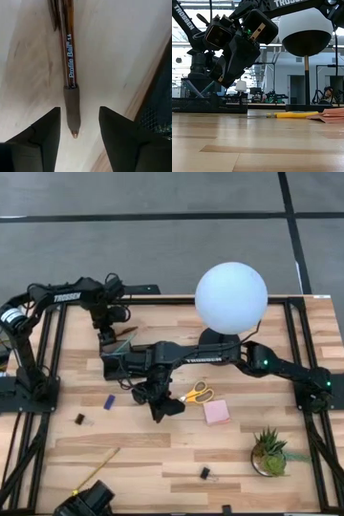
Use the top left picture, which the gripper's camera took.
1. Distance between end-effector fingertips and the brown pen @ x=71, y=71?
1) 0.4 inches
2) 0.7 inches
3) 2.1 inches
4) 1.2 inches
4) 1.2 inches
